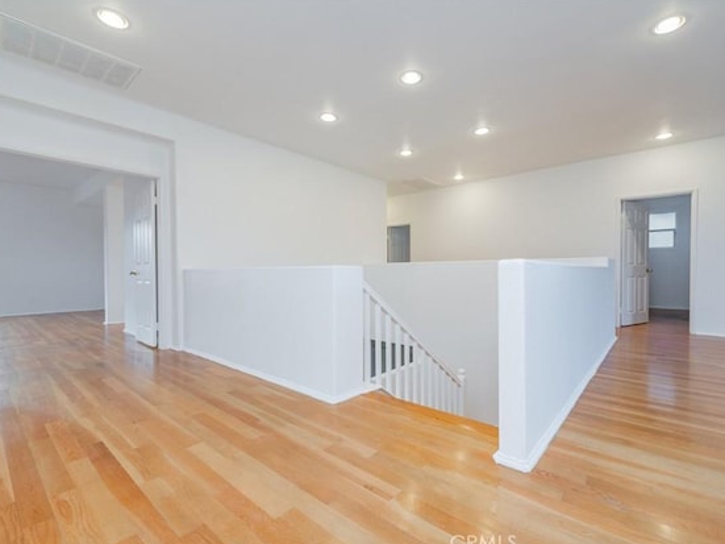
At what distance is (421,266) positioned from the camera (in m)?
4.80

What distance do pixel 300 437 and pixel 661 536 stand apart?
1629mm

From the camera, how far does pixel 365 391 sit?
2.65 metres

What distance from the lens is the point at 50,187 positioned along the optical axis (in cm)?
798

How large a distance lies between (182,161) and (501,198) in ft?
17.3

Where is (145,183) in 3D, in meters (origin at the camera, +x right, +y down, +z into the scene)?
(-2.73, -1.12, 4.55)

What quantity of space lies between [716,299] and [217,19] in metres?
6.52

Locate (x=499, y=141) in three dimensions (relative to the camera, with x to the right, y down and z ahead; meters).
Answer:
(1.91, -1.80, 4.68)

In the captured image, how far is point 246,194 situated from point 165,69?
1772 mm

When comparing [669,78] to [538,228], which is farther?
[538,228]

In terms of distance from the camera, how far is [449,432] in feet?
6.43

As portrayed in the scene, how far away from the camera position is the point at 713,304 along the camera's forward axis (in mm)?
4456

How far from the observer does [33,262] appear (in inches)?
310

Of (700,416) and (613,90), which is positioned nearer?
(700,416)

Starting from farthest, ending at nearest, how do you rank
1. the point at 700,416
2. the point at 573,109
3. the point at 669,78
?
the point at 573,109 → the point at 669,78 → the point at 700,416

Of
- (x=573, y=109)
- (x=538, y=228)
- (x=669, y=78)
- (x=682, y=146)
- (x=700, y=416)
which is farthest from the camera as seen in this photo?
(x=538, y=228)

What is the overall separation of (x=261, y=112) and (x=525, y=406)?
388 cm

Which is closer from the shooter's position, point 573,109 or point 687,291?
point 573,109

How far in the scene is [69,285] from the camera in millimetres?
8320

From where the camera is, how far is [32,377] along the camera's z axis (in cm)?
322

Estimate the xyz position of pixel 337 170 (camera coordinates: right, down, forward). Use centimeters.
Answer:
(-41, -176, 602)

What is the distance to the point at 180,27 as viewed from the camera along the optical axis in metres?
2.57

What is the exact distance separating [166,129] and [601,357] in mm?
5380
